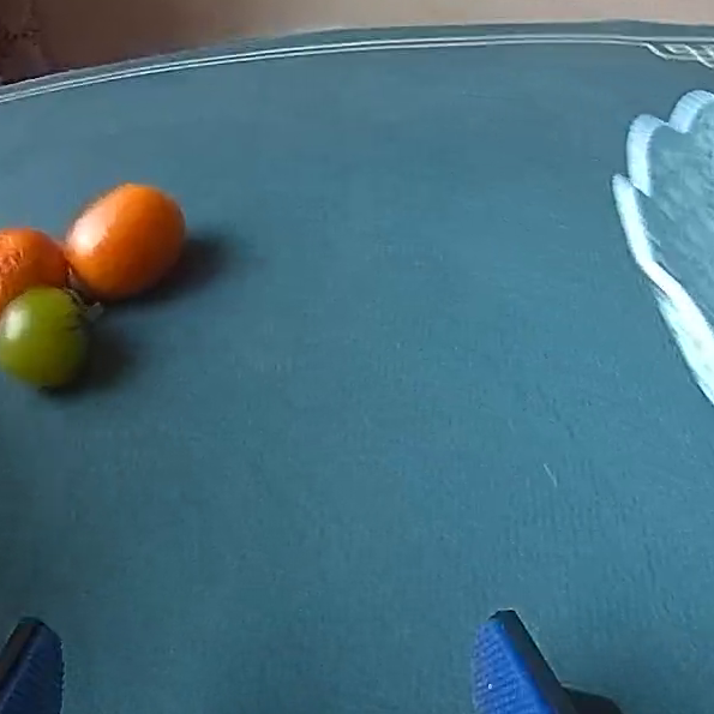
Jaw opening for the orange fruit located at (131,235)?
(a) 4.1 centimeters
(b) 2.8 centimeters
a

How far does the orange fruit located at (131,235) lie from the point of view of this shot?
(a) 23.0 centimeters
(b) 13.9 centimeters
a

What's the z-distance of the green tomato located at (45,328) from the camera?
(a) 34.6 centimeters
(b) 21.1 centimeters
b

